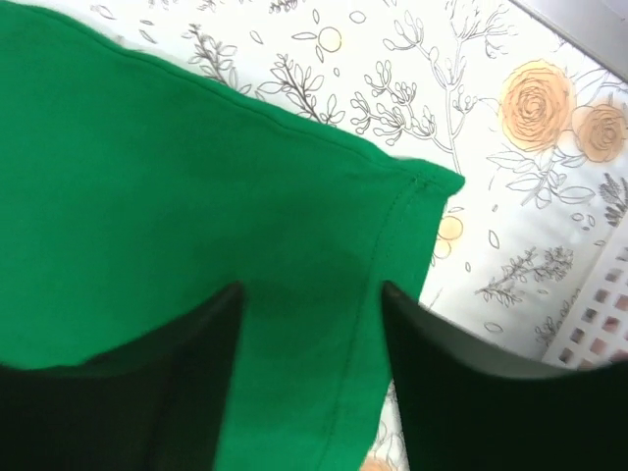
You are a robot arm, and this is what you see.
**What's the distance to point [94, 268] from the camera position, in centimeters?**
14.4 centimeters

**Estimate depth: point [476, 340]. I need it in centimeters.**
9.0 centimeters

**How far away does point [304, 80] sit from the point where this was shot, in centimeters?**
14.7 centimeters

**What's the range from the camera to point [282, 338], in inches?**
6.5 inches

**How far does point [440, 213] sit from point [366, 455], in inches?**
4.9 inches

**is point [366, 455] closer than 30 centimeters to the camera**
yep

